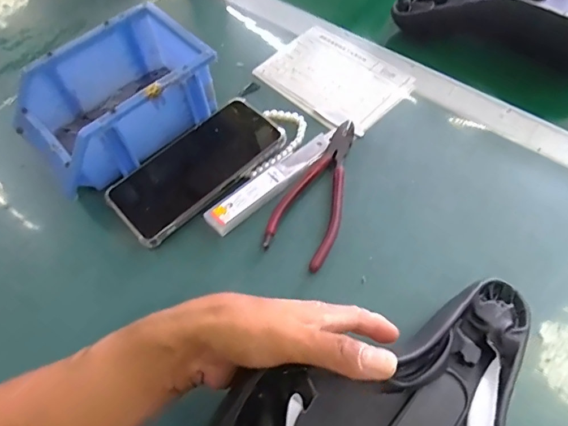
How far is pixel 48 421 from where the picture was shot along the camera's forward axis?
24.2cm

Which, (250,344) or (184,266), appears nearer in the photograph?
(250,344)

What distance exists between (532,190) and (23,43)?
0.607 meters

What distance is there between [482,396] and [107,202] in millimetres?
338

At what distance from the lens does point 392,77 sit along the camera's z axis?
495 millimetres

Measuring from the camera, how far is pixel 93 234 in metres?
0.411

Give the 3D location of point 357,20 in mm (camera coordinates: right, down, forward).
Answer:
(153, -403, 961)

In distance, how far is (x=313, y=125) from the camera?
46.0cm

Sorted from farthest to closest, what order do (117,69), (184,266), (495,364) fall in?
(117,69) → (184,266) → (495,364)

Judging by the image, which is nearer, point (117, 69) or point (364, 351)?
point (364, 351)

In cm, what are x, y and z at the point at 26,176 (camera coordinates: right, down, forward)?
(-25.3, -3.6, 44.3)

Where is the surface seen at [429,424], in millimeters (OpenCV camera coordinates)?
(85, 124, 265)

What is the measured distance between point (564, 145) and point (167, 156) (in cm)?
38.2

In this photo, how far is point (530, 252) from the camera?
38.2 centimetres

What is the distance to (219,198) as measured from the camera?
410mm

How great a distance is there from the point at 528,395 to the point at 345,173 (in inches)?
8.87

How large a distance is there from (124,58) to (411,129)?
0.309 meters

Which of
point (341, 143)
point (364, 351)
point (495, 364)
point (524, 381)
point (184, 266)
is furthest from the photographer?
point (341, 143)

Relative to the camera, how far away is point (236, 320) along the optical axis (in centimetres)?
24.7

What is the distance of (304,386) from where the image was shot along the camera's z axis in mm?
252

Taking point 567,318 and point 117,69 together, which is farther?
point 117,69

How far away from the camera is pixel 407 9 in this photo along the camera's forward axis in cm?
51.8
